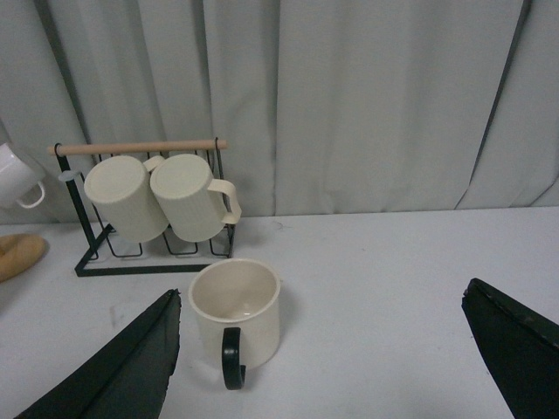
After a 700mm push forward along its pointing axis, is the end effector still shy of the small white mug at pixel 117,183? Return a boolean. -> False
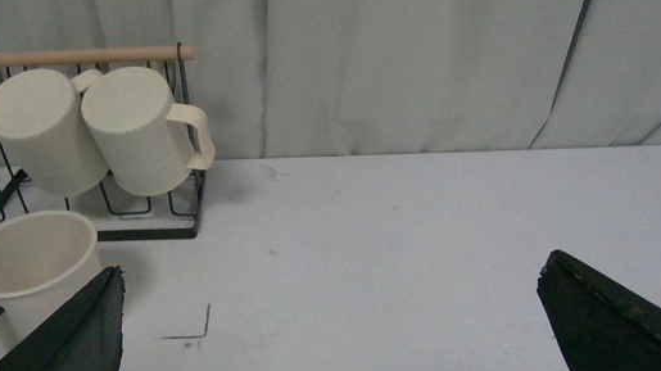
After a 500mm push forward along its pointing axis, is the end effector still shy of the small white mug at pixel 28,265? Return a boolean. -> False
